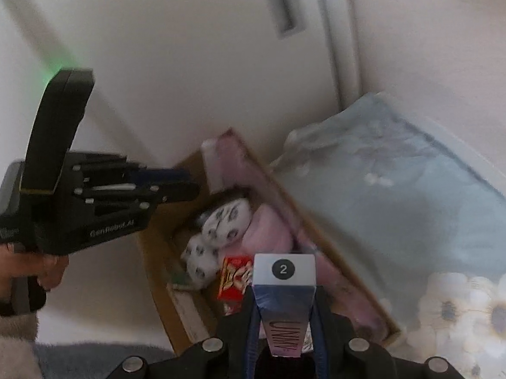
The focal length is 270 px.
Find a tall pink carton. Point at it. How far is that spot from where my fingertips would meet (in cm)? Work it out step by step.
Where the fingertips would meet: at (284, 298), depth ≈ 12.9 cm
Tall pink carton: at (285, 299), depth ≈ 10.0 cm
Ahead = object depth − fingertip depth = 10.0 − 12.9 = -2.9 cm
Right of the fingertips ≈ 0.0 cm
Down from the fingertips ≈ -0.8 cm
Distance = √(ahead² + right² + down²) = √((-2.9)² + 0.0² + (-0.8)²) = 3.0 cm
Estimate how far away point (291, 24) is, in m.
0.278
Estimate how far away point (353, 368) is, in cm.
7.0
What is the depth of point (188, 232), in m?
0.349
